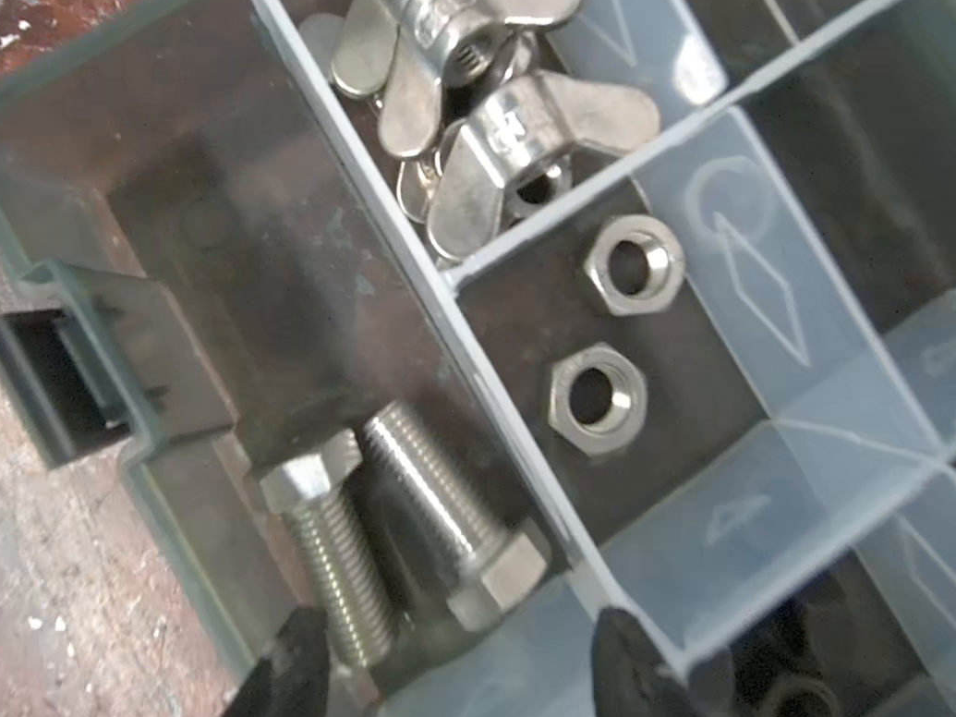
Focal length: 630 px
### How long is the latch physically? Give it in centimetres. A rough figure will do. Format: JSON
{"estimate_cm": 3}

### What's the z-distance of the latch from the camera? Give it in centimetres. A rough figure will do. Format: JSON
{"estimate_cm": 11}

